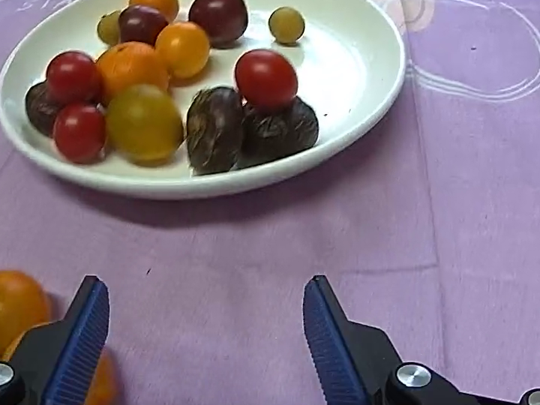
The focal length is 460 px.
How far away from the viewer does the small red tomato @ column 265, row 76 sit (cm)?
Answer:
Around 20.4 centimetres.
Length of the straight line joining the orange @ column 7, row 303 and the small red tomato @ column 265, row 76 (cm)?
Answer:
Roughly 14.5 centimetres.
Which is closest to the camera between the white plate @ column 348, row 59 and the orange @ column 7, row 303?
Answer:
Closer: the orange
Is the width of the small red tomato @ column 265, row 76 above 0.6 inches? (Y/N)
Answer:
Y
